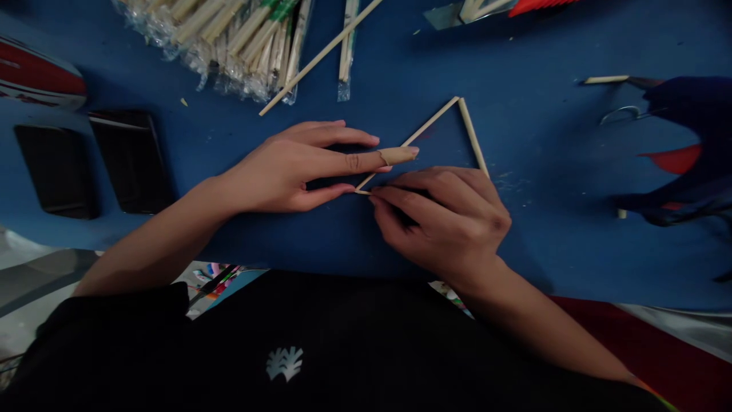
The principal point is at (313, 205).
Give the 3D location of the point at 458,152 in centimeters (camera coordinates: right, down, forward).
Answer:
(14.1, -6.9, 17.9)

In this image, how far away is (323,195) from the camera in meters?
0.177

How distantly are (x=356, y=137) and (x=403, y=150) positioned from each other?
1.94 inches

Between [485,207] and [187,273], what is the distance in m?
1.965

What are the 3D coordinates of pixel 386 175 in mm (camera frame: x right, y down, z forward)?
(75, -42, 189)

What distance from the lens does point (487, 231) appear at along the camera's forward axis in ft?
0.412

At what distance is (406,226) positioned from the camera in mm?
172

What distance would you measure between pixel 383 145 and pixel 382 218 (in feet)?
0.315

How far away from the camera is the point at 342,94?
170 millimetres

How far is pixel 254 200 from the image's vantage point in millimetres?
157

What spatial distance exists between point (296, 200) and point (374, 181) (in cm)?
8.8

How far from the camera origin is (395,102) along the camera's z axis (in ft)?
0.557

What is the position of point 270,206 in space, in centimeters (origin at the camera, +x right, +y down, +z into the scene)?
(-3.8, 0.1, 16.5)

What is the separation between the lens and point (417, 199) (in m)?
0.146

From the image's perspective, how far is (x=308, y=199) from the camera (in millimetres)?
170

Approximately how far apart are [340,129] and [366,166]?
0.053 meters

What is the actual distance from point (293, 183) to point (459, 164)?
16.7 centimetres

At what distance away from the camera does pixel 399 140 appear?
0.177 meters
